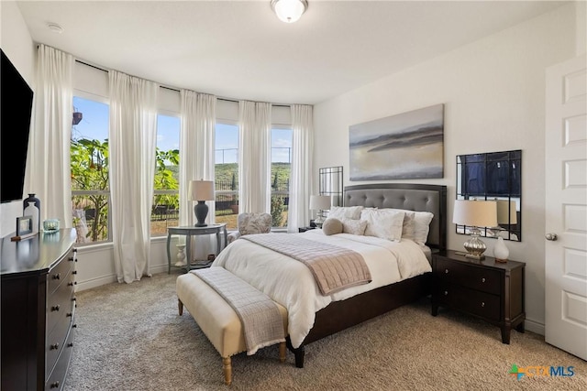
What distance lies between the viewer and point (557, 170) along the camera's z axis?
2355 mm

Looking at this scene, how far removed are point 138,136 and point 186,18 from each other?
6.88 ft

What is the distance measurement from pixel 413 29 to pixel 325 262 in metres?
2.48

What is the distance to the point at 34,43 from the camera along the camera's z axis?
10.5 feet

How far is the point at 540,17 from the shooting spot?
8.55ft

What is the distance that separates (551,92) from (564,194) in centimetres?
87

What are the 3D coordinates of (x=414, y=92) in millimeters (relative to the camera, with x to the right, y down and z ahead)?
(1598, -1361, 3732)

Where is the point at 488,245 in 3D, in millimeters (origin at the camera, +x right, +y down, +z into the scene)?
(2075, 537, 3000)

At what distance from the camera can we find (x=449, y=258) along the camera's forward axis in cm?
284

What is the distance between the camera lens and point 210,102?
4.87 meters

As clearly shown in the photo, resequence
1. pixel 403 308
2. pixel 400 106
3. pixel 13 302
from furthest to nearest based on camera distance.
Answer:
pixel 400 106
pixel 403 308
pixel 13 302

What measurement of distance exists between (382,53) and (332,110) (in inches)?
70.3

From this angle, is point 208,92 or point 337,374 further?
point 208,92

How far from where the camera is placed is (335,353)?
230 cm

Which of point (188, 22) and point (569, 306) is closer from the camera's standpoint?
point (569, 306)

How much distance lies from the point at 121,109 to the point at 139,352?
324 cm

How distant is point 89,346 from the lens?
2406 millimetres

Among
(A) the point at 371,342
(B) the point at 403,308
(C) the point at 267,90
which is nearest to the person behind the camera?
(A) the point at 371,342

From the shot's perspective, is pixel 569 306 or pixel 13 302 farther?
pixel 569 306

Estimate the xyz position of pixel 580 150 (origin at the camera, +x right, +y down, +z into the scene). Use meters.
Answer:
(2.25, -0.35, 2.21)

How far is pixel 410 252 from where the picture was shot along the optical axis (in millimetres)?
2984

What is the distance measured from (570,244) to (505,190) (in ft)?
2.39

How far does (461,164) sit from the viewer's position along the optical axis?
3.23 metres
